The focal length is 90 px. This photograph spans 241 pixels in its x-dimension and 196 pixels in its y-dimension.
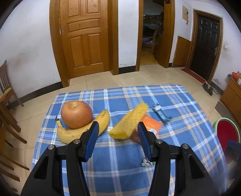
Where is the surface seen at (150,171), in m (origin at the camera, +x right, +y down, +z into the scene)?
(0.061, 0.140, 0.134)

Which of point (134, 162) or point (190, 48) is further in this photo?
point (190, 48)

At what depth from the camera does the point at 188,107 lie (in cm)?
25.6

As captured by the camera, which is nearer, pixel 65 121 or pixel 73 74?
pixel 65 121

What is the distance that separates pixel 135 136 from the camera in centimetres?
17.5

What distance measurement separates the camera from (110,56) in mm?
1484

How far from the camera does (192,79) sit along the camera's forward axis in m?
1.636

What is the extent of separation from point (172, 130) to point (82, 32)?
163.4 cm

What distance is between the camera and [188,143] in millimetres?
166

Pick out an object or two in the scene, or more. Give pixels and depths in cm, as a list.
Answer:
- plaid cloth [120,150]: 17.1 cm

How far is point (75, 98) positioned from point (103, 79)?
1234mm

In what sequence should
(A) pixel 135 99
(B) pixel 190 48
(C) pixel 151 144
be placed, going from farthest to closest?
(B) pixel 190 48 → (A) pixel 135 99 → (C) pixel 151 144

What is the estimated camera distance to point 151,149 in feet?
0.226

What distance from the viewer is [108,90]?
0.325 metres

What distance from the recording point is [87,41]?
1242mm

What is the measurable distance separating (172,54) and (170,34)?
532mm

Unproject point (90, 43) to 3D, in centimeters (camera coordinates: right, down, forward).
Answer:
(-48.0, -92.8, 128.4)

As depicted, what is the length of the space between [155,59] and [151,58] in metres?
0.122
